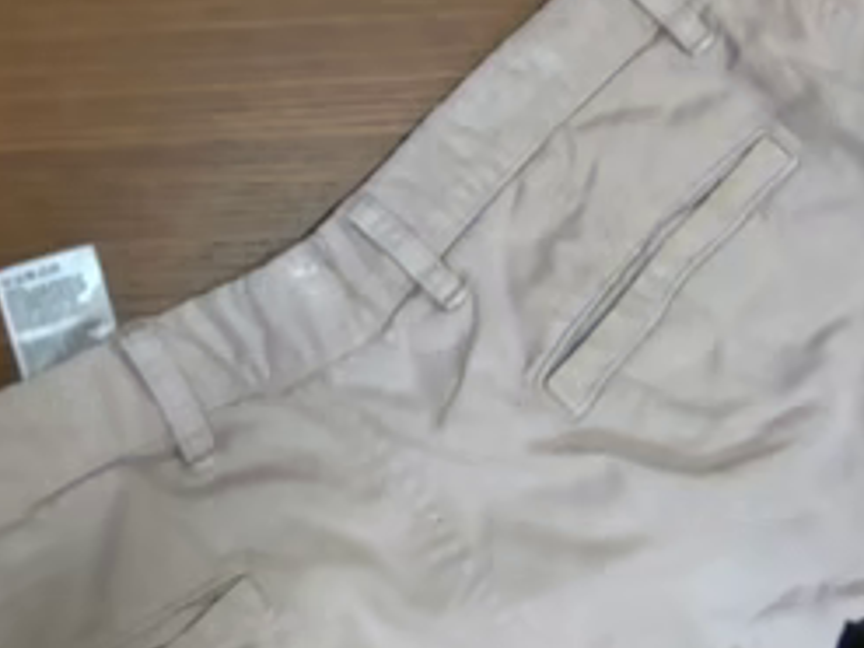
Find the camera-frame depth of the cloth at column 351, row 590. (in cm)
~40.6 cm.
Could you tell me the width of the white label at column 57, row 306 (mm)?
~35 mm.
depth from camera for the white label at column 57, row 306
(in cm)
~40.5 cm.
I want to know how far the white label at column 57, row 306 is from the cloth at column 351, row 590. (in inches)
~5.7 in.
